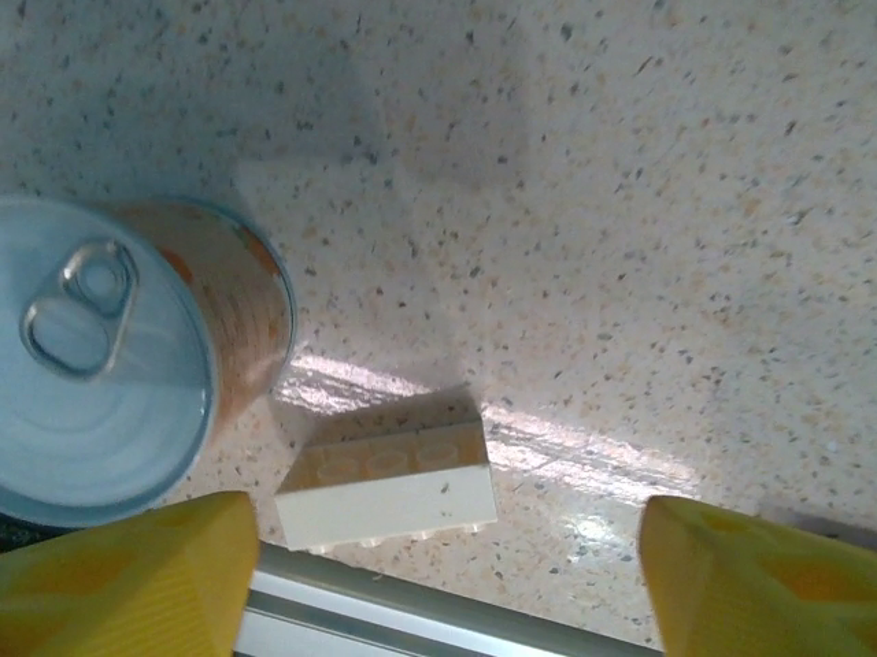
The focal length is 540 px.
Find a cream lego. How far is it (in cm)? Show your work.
Pixel: (388, 490)
Edge pixels: (277, 504), (490, 474)
Size in the image = √((490 − 277)² + (504 − 474)²) = 215 px
True size ≈ 6.3 cm
Distance = focal length × true size ÷ size in the image = 540 × 6.3 ÷ 215 = 15.8 cm
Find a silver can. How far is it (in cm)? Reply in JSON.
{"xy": [124, 362], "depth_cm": 11.7}
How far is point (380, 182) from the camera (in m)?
0.164
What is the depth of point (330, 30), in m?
0.154
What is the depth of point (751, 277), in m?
0.168
